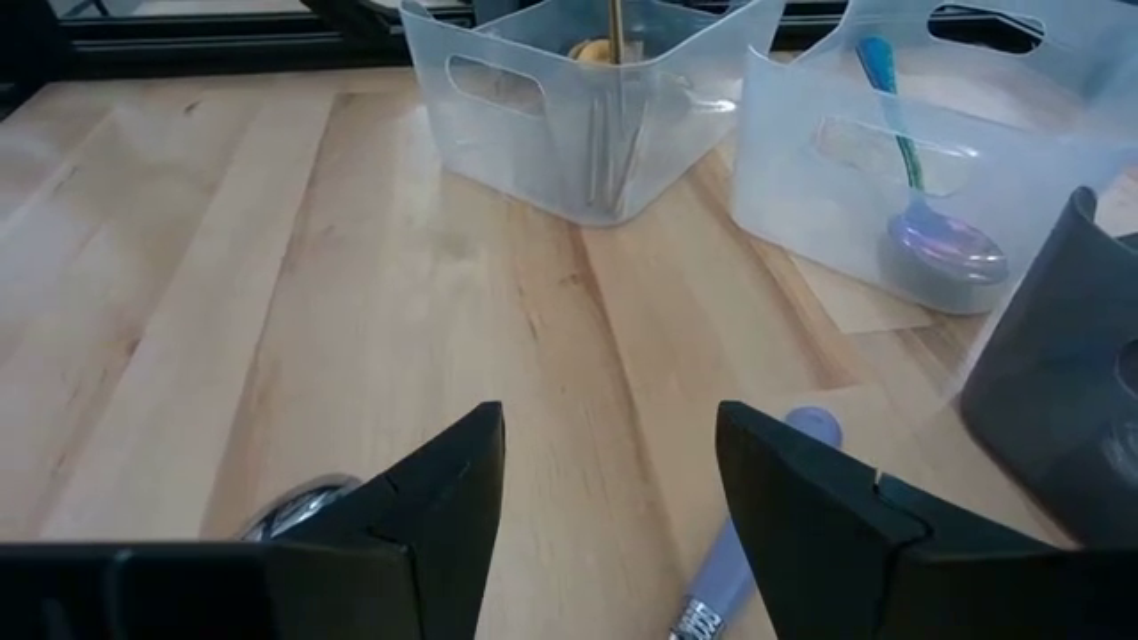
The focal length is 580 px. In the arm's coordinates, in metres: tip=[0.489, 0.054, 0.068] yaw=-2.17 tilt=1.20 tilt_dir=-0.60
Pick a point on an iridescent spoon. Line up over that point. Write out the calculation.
Iridescent spoon: at (925, 232)
Spot straight below the gripper: (600, 591)
Offset right in the picture ≈ 0.133 m
Offset up in the picture ≈ 0.123 m
Picture right, in the arm's axes = (cos(yaw), sin(yaw)) = (cos(-2.17), sin(-2.17)) = (-0.564, -0.826)
Picture up, in the arm's axes = (-sin(yaw), cos(yaw)) = (0.826, -0.564)
Move = offset right * picture right + offset up * picture up = 0.133 * (-0.564, -0.826) + 0.123 * (0.826, -0.564) = (0.027, -0.179) m
Target = tip + move = (0.489, 0.054) + (0.027, -0.179) = (0.516, -0.125) m
Length of the move = sqrt(0.027^2 + (-0.179)^2) = 0.181 m
Lined up before moving (within 0.02 m)? 0.181 >= 0.02, so no
